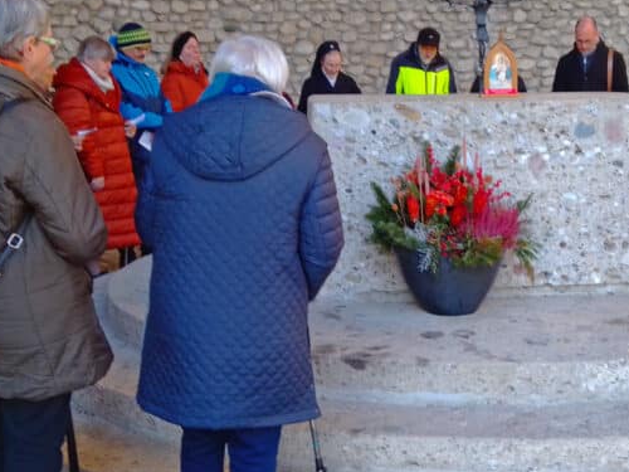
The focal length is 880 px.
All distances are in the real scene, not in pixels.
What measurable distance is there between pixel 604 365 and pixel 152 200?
5.58ft

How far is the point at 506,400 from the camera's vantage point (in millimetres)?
3058

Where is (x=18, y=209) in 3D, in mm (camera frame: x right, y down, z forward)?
(-713, -63, 2256)

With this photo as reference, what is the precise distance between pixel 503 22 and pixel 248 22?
313 centimetres

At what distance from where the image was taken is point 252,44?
231 cm

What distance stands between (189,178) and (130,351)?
1.70 metres

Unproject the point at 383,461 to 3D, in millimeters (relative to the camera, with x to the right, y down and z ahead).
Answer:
(228, 742, 2879)

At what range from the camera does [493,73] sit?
3.96 meters

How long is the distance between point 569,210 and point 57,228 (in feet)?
7.81

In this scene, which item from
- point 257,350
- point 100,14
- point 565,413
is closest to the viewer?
point 257,350

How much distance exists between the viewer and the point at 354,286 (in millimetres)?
3974

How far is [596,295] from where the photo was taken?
3882 millimetres

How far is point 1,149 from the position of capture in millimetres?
2194

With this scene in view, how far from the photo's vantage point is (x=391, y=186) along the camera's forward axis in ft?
12.6

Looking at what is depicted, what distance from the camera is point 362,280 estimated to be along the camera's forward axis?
3970 mm

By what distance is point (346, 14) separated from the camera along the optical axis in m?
10.8

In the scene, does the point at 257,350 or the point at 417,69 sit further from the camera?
the point at 417,69

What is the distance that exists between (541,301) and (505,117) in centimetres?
84

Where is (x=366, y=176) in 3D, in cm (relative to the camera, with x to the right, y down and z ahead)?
(23, -26, 387)

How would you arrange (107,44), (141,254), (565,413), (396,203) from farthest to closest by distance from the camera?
(141,254) > (107,44) > (396,203) > (565,413)

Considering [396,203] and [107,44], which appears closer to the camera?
[396,203]

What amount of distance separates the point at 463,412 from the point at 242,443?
3.19 feet

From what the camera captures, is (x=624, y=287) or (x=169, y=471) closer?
(x=169, y=471)
